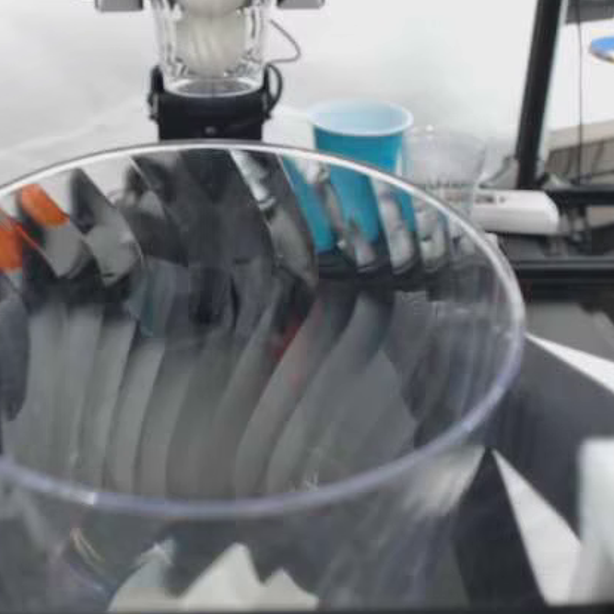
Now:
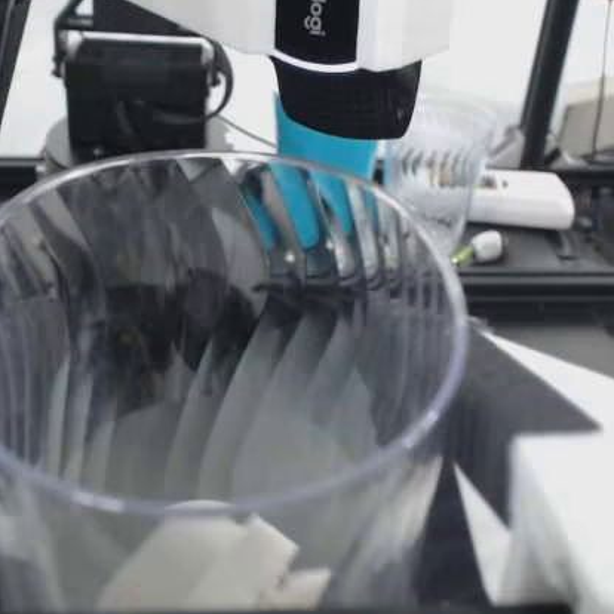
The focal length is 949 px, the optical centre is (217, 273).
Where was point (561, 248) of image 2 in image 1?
[549, 248]
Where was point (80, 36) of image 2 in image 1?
[167, 82]
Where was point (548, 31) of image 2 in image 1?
[532, 79]
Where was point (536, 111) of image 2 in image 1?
[526, 143]
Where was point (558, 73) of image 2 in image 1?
[543, 112]
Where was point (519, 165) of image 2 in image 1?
[515, 186]
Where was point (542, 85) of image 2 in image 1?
[530, 122]
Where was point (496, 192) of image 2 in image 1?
[493, 206]
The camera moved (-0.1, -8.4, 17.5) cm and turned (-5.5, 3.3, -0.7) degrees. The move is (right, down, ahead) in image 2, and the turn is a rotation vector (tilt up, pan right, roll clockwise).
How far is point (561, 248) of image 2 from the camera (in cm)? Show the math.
In image 1: (549, 248)
Lens distortion: small
With the camera's turn undone = (549, 248) rotated by (5.5, -3.3, 0.7) degrees = (492, 161)
Shift in y = 161 - 248 = -87 px
Pixels from centre = 161 - 273 = -112 px
Depth = (focal length * move down - pixels from centre * move ahead) / shift = (949 * (-8.4) - (-112) * 17.5) / (-87) = (-7971.6 - (-1960)) / (-87) = -6011.6 / (-87) = 69.1 cm
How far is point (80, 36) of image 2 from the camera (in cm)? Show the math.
In image 1: (167, 82)
Lens distortion: small
With the camera's turn undone = (167, 82) rotated by (5.5, -3.3, 0.7) degrees = (113, -17)
Shift in y = -17 - 36 = -53 px
Pixels from centre = -17 - 273 = -290 px
Depth = (focal length * move down - pixels from centre * move ahead) / shift = (949 * (-8.4) - (-290) * 17.5) / (-53) = (-7971.6 - (-5075)) / (-53) = -2896.6 / (-53) = 54.7 cm
